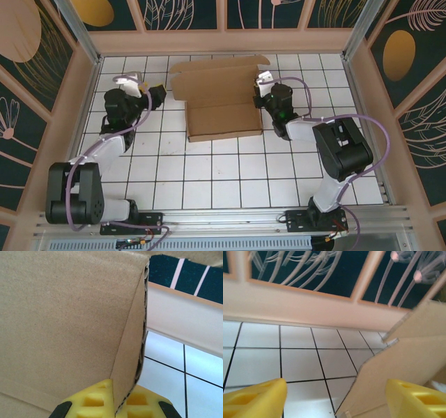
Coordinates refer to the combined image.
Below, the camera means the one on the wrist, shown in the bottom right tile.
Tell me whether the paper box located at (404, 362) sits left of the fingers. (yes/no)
No.
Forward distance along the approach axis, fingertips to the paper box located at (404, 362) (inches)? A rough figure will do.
4 in.
